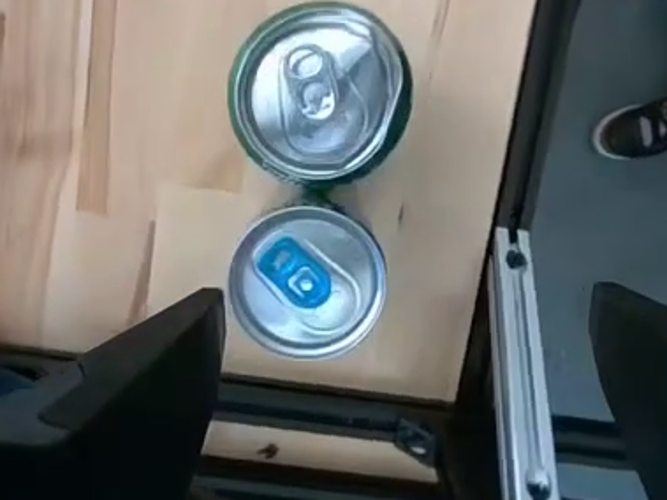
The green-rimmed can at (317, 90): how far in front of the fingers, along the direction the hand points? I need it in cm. approx. 8.7 cm
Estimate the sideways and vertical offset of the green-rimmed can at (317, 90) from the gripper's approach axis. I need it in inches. left: 0.8 in; up: 1.2 in
